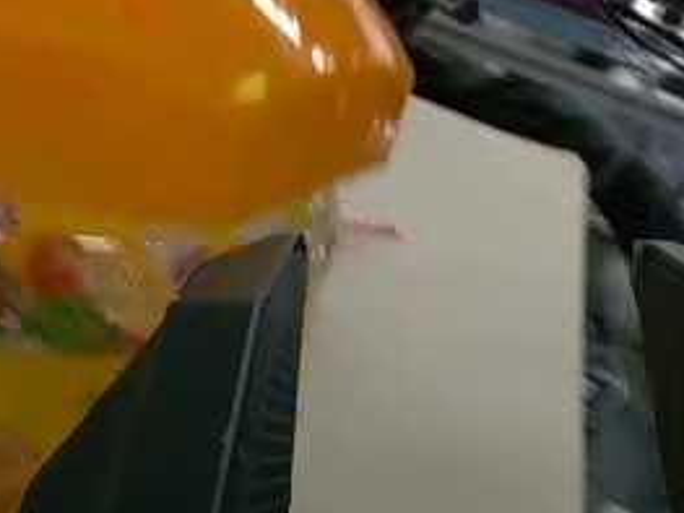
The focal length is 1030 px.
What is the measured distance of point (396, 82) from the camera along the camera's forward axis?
0.515 ft

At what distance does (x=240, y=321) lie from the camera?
7.6 centimetres

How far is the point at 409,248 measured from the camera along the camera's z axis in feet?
1.868

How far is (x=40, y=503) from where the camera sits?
0.067 m

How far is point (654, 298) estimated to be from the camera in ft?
0.317

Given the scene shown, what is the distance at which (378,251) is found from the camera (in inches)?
21.83

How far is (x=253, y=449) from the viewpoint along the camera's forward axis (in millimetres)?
70
